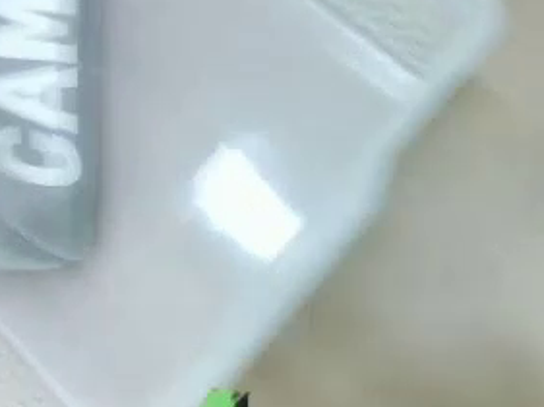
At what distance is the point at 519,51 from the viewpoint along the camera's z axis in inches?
10.29

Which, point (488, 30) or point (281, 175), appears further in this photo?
point (281, 175)

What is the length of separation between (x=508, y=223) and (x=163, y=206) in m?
0.13

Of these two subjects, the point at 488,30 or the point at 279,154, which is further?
the point at 279,154

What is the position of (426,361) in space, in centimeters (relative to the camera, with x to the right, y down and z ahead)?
(5.6, 5.8, 24.9)

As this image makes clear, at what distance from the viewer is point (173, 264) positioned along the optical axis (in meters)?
0.27

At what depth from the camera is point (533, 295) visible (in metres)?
0.25

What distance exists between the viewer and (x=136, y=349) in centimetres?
26.2

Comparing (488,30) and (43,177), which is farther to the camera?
(43,177)

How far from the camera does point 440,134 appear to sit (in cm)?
26.0

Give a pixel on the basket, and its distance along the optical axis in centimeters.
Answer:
(442, 8), 21.0 centimeters

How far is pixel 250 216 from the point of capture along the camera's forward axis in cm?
26.5

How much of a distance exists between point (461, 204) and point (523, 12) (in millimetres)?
84

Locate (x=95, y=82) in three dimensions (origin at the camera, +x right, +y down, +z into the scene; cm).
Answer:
(-7.3, -4.9, 27.8)

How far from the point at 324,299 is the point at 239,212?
0.150 feet

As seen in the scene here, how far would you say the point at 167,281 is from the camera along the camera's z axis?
0.869 feet

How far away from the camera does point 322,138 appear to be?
10.46 inches

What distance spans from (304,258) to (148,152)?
0.07m
